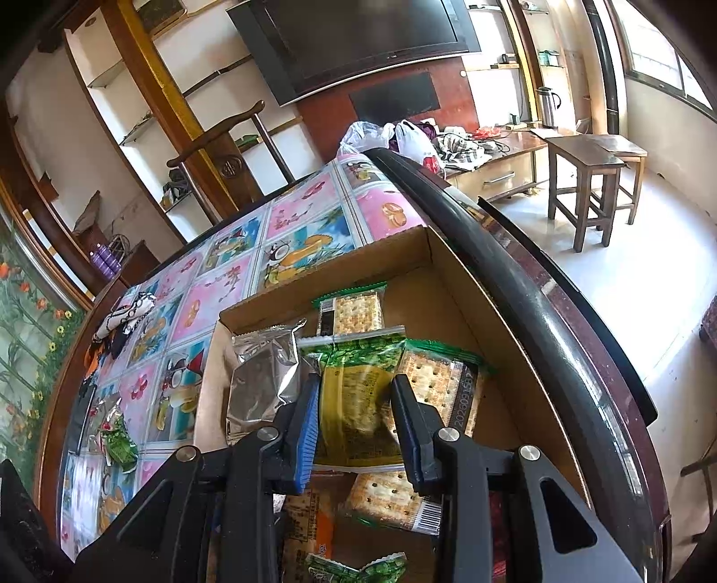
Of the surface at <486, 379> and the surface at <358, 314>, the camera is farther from the surface at <358, 314>.
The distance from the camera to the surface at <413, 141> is 108.3 cm.
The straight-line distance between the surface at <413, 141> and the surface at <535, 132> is 98.8 cm.
